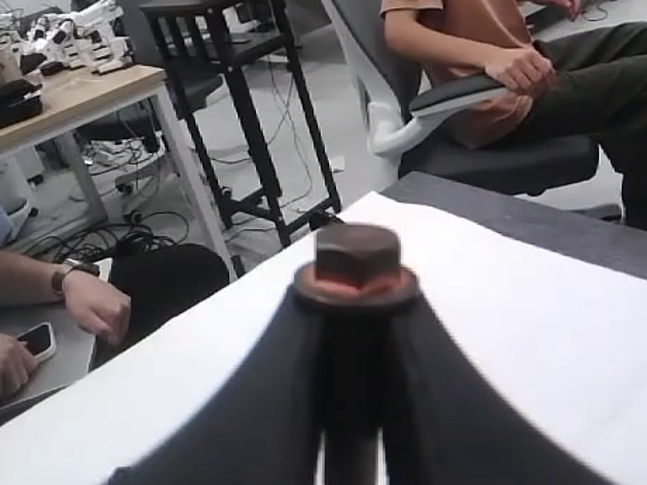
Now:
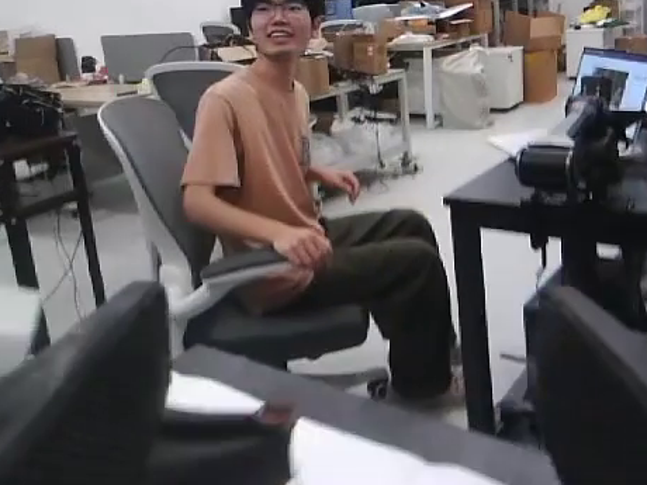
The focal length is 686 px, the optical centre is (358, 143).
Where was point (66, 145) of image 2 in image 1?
out of view
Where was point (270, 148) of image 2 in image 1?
out of view
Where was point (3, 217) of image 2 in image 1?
[221, 67]
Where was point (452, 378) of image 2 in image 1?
out of view
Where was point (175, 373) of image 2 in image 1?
[392, 201]
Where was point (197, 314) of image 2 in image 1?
[411, 147]
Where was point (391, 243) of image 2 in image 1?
[623, 63]
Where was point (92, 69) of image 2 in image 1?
out of view
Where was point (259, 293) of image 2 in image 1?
[472, 124]
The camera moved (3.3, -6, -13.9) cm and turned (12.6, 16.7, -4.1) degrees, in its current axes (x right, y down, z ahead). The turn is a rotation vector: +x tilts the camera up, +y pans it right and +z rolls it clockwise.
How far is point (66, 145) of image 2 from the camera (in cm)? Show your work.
Match in image 1: out of view, so can't triangulate
Depth by eye ≈ 220.1 cm
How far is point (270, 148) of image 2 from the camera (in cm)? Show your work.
Match in image 1: out of view, so can't triangulate
Depth by eye ≈ 169.9 cm
